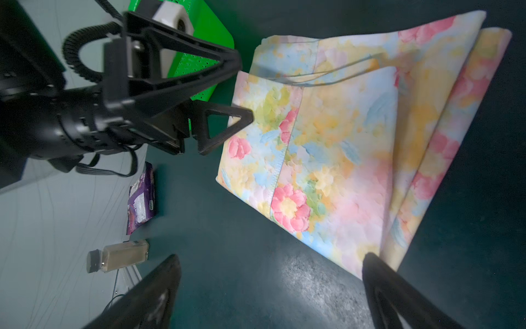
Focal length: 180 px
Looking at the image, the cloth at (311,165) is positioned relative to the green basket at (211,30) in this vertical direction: down.
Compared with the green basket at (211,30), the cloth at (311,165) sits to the right in the photo.
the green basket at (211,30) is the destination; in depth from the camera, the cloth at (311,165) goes farther
